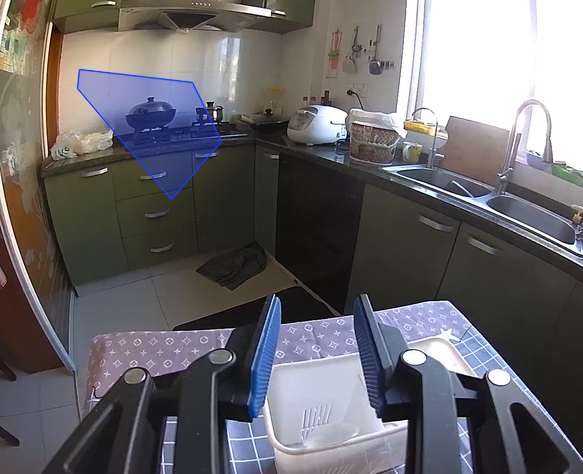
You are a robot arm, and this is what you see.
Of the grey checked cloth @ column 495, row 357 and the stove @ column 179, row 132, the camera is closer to the grey checked cloth.
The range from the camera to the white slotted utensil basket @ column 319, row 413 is 0.2 meters.
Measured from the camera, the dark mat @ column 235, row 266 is 1.8 meters away.
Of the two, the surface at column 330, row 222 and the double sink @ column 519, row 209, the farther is the surface at column 330, row 222.
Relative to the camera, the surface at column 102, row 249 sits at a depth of 1.4 meters.
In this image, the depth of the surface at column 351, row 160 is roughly 1.2 meters.
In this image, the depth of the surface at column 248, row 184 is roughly 1.8 meters.
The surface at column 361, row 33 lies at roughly 1.4 meters from the camera.
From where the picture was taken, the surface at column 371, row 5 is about 1.3 meters away.
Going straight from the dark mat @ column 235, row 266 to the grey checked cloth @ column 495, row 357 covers 1.6 meters.
